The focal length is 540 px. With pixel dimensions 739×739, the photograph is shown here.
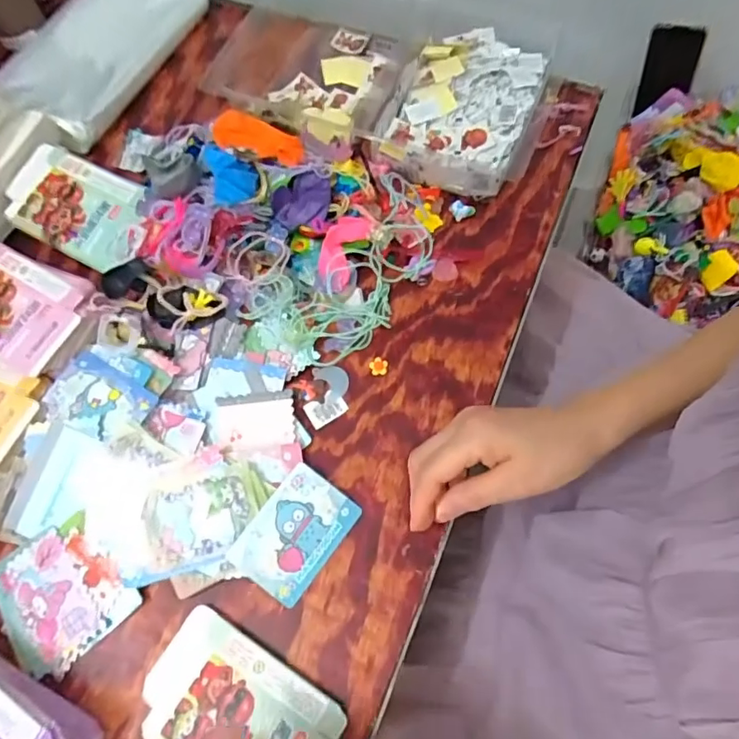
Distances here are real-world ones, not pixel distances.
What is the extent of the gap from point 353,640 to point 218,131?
445mm

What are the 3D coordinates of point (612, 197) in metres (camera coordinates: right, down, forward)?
(0.355, -0.250, 0.784)

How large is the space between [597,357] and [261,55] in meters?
0.49

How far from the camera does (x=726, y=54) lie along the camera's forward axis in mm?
789

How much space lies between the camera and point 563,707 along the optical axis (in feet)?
1.32

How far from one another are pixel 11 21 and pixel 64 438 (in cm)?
50.5

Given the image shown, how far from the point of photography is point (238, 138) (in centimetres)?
50.6

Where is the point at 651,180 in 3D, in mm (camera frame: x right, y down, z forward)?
(402, -268, 765)

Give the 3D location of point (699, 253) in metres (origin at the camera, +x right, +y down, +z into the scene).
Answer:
(0.445, -0.156, 0.720)

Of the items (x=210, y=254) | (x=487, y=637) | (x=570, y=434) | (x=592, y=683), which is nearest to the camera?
(x=570, y=434)

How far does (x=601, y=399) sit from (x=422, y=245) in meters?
0.23

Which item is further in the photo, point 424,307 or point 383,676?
point 424,307

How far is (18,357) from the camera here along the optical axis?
0.45 m

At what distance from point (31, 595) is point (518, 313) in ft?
1.47

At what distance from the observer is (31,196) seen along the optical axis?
0.52m

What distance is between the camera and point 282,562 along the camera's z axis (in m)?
0.40

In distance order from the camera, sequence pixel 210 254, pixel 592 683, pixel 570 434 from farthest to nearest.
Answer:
pixel 210 254 > pixel 592 683 > pixel 570 434

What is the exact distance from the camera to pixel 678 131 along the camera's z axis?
760mm

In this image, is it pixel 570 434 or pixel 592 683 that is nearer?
pixel 570 434

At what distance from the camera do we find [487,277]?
1.635 ft

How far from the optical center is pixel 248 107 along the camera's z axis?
21.38 inches

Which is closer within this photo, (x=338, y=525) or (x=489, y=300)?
(x=338, y=525)

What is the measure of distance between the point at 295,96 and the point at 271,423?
365 mm
